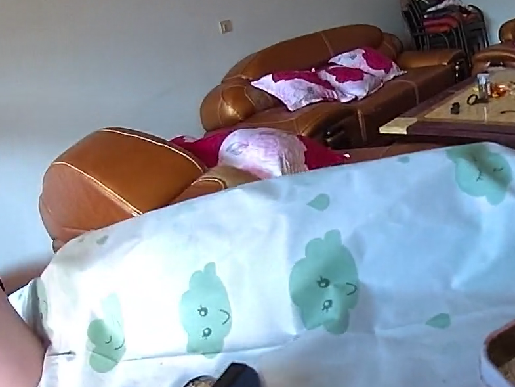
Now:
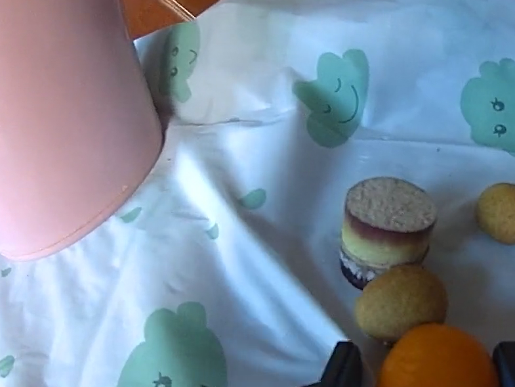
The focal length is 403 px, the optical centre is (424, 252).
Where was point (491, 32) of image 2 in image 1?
[193, 243]
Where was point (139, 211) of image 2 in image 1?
out of view
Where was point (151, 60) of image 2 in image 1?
[31, 305]
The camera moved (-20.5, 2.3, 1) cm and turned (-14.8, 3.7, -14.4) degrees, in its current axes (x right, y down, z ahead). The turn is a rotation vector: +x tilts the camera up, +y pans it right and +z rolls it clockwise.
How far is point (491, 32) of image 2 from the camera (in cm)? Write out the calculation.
In image 1: (193, 243)
Lens distortion: too large to triangulate
Estimated depth ≈ 21.6 cm
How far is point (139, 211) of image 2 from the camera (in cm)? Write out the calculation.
In image 1: out of view, so can't triangulate
Estimated depth ≈ 15.9 cm
